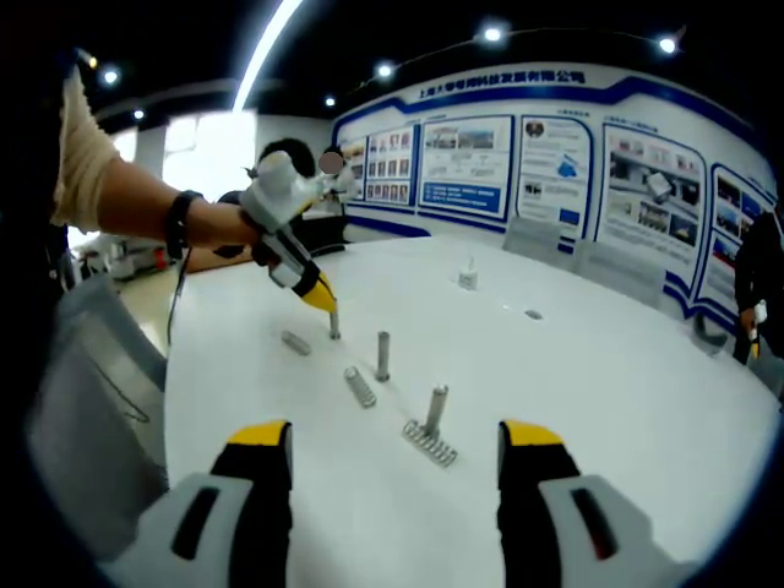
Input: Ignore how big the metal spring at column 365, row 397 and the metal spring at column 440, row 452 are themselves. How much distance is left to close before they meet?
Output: Approx. 42 millimeters
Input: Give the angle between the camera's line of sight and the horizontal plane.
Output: Approx. 22°
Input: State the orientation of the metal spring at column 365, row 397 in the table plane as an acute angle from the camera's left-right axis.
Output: Approx. 58°
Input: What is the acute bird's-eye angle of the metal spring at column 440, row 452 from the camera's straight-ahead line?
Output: Approx. 40°
